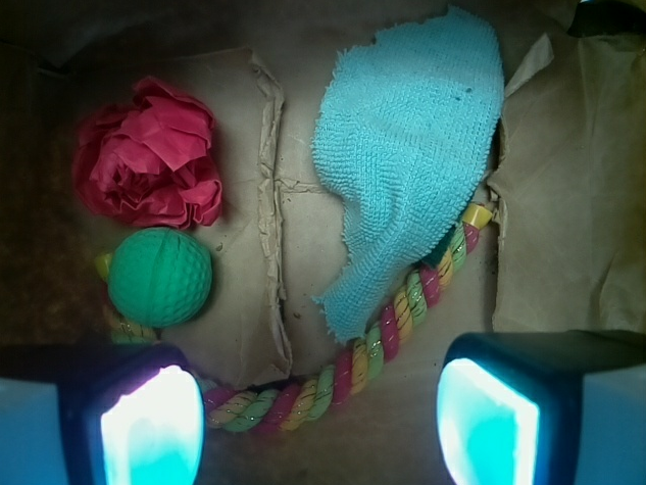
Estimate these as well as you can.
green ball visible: yes
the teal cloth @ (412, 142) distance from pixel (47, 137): 0.155 m
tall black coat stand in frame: no
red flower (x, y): (150, 166)
